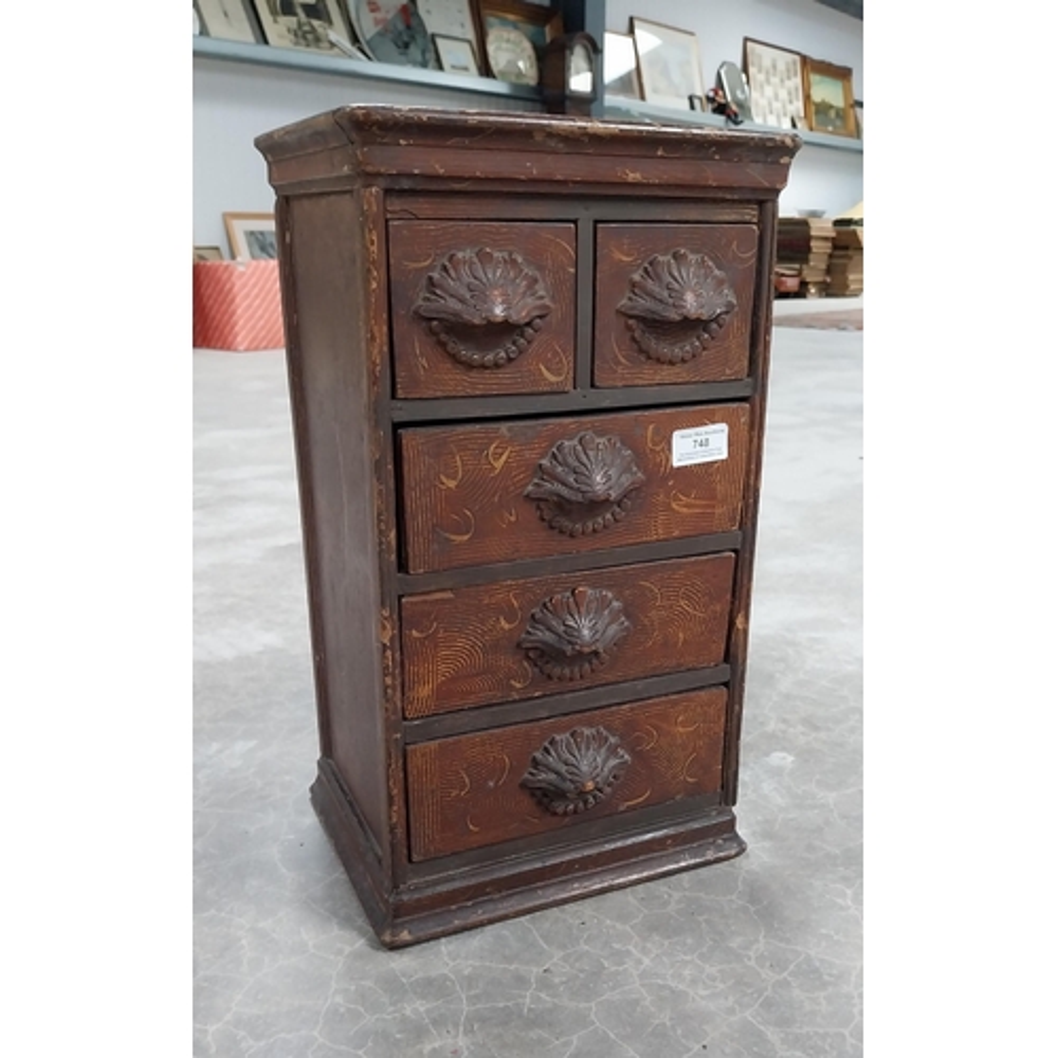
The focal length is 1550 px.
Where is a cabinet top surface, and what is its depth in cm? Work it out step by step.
Position in the image: (517, 138)
Opposite edges: (263, 134), (796, 147)
Apparent size = √((796 − 263)² + (147 − 134)²) = 533 px
Real size ≈ 31.7 cm
Distance = focal length × real size / apparent size = 1550 × 31.7 / 533 = 92.2 cm
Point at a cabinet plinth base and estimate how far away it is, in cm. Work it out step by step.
Position in the image: (511, 874)
Opposite edges: (350, 879), (743, 849)
Apparent size = √((743 − 350)² + (879 − 849)²) = 394 px
Real size ≈ 27.4 cm
Distance = focal length × real size / apparent size = 1550 × 27.4 / 394 = 107.8 cm
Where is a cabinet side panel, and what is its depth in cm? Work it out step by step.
Position in the image: (339, 487)
Opposite edges: (320, 195), (384, 843)
Apparent size = √((384 − 320)² + (843 − 195)²) = 651 px
Real size ≈ 43.6 cm
Distance = focal length × real size / apparent size = 1550 × 43.6 / 651 = 103.8 cm
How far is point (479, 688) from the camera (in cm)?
101.8
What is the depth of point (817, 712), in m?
1.335
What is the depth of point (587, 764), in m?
1.062
